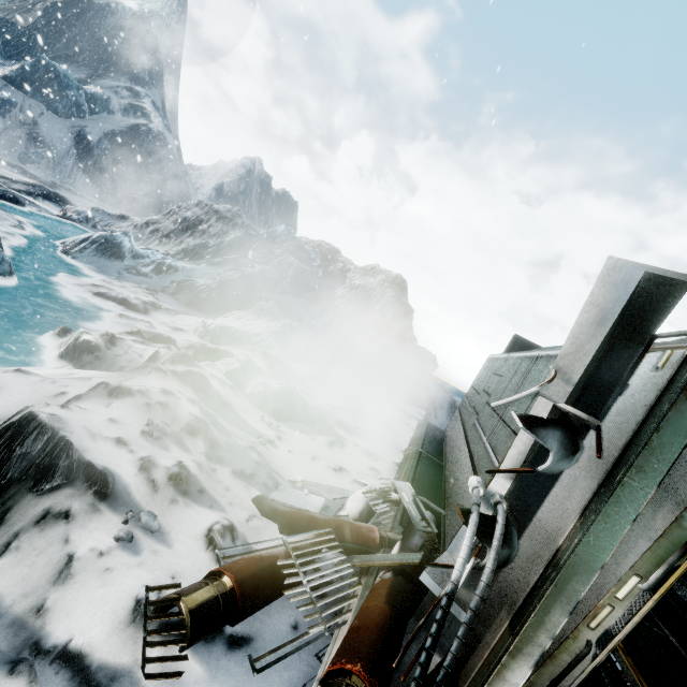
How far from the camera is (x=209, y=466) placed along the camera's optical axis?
3.43 meters

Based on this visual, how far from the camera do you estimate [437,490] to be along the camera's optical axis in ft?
18.7

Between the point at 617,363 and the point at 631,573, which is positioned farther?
the point at 617,363

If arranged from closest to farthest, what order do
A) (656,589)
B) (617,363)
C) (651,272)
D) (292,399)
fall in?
1. (651,272)
2. (656,589)
3. (617,363)
4. (292,399)

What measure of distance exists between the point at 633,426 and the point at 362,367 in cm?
1150

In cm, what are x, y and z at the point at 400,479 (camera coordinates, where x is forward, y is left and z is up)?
(558, -93, -221)

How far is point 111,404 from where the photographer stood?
135 inches

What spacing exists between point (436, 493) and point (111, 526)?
4.58 meters

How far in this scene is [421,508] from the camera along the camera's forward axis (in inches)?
169

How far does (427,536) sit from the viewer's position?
3.81 m

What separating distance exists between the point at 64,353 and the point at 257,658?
19.6 feet

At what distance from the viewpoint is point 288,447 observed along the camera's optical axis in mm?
5230

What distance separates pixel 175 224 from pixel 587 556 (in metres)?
24.1

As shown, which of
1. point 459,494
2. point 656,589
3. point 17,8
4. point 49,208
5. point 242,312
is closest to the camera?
point 656,589

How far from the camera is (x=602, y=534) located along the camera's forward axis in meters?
1.90

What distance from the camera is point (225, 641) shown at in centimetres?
212

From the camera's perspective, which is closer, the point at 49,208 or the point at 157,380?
the point at 157,380

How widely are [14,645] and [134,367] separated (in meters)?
4.88

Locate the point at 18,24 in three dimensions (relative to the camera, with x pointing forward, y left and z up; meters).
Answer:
(41.22, 38.96, 38.32)

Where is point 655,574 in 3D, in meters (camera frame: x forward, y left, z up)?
(1.74, -1.58, -1.17)

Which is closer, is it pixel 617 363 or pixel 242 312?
pixel 617 363

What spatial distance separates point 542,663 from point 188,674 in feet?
6.68

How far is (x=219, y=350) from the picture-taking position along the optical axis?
7793 mm
